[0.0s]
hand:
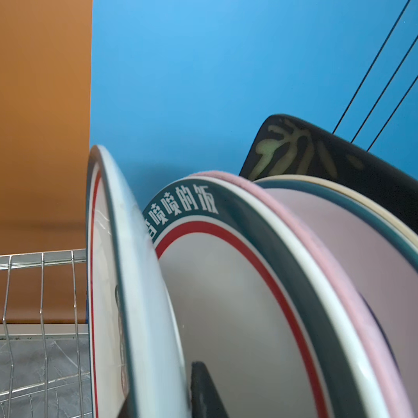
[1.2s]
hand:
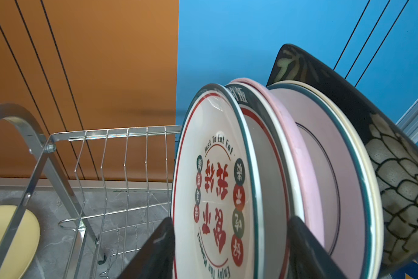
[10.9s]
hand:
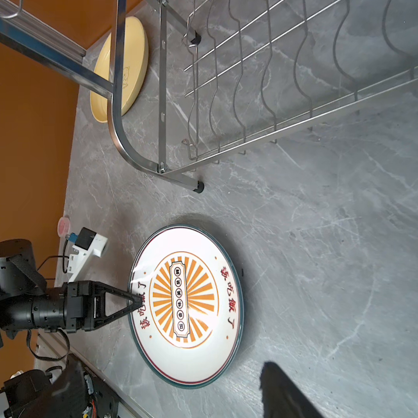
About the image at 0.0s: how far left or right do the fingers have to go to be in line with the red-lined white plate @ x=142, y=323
It's 0.006 m left.
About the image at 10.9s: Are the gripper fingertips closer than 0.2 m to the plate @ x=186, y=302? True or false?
false
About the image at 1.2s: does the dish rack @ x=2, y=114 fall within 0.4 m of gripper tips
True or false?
true
